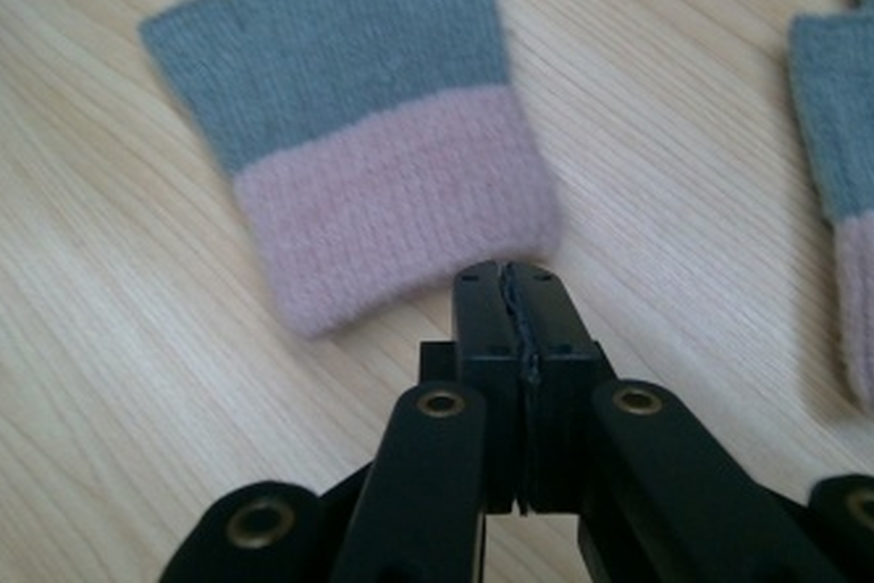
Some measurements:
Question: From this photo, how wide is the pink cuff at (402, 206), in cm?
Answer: 5.6

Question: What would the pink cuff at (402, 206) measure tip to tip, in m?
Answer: 0.086

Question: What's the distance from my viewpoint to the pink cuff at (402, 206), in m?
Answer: 0.168

